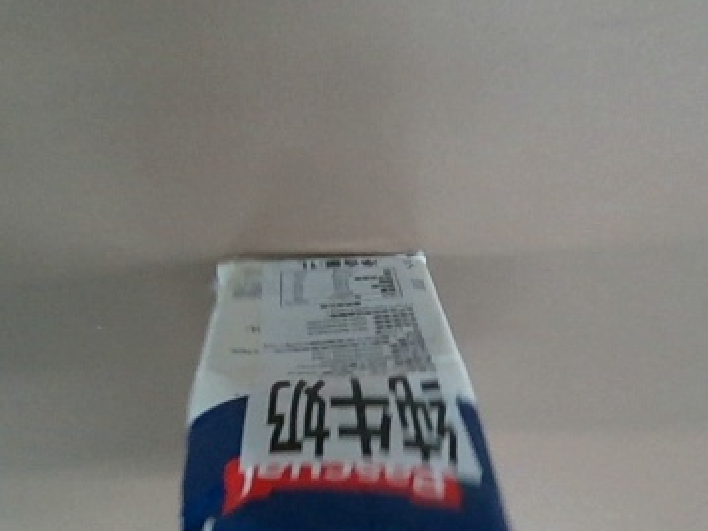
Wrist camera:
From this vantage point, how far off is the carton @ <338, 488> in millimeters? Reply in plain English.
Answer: Estimated at 133 mm.
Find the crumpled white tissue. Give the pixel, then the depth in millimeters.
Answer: This photo doesn't show any crumpled white tissue.
